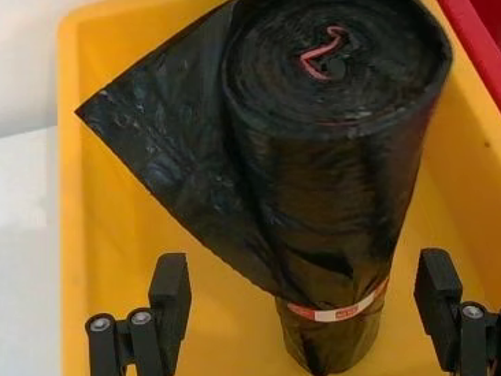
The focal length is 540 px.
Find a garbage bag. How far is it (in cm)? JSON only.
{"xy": [270, 125], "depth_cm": 10.2}
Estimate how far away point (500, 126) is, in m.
0.216
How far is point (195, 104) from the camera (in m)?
0.120
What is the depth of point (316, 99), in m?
0.104
